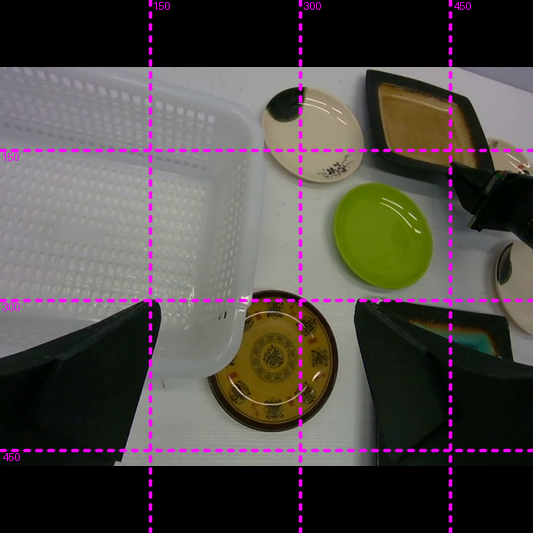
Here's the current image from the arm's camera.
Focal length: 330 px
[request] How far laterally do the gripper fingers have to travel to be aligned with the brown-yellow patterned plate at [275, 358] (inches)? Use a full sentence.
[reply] Measured sideways from the fingers, the position of the brown-yellow patterned plate at [275, 358] is 0.5 inches right.
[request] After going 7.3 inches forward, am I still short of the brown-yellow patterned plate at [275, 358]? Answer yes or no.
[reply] No.
